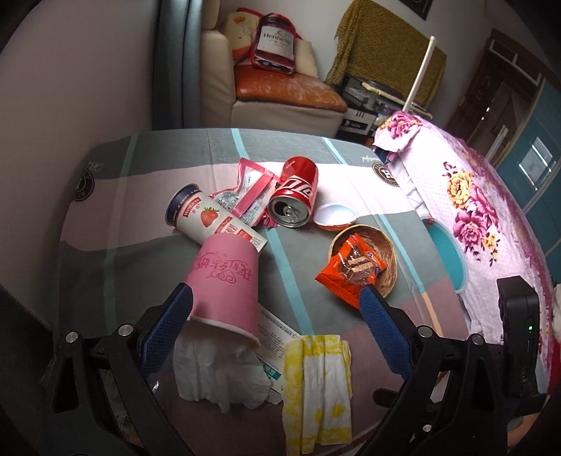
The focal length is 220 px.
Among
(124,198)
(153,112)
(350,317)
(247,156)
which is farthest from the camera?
(153,112)

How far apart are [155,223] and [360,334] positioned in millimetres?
288

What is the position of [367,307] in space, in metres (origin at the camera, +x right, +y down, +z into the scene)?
(0.049, 0.042, 0.101)

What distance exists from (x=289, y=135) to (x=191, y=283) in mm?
391

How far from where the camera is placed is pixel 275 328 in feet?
0.615

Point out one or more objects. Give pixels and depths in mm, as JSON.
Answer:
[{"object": "teal trash bin", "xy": [449, 256], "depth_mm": 483}, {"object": "yellow-white napkin", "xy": [318, 382], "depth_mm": 161}, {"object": "strawberry tube", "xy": [210, 221], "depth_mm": 211}, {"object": "sofa", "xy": [280, 94], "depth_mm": 884}, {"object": "pink paper cup", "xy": [224, 284], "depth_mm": 139}, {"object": "orange Ovaltine wrapper", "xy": [351, 273], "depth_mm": 207}]

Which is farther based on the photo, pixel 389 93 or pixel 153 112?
pixel 389 93

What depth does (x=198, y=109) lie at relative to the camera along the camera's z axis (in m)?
0.780

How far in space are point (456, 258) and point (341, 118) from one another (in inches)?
37.98

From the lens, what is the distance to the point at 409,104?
0.762 m

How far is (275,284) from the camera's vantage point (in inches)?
9.31

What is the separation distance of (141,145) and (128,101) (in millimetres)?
343

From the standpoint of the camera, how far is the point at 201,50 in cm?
58.9

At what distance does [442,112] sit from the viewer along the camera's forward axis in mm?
1882

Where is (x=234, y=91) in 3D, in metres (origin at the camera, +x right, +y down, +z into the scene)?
(-0.181, -0.623, 0.829)

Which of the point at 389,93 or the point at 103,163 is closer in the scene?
the point at 103,163

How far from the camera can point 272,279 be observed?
0.240 metres

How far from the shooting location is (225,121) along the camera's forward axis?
0.923m
